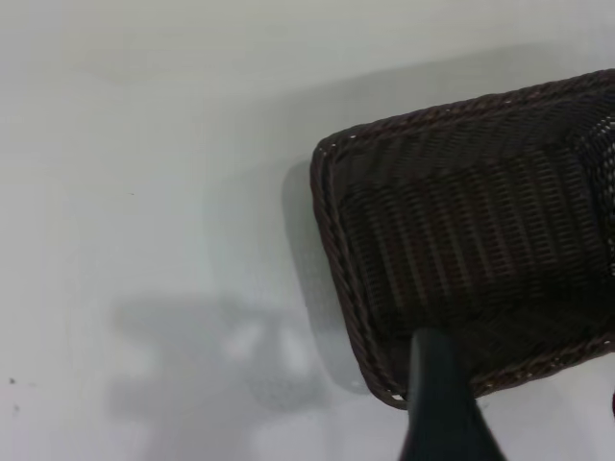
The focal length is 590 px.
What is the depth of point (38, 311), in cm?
45.5
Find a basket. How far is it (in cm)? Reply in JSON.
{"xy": [461, 239], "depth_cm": 50.7}
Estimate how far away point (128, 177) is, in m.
0.482
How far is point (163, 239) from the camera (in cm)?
47.9
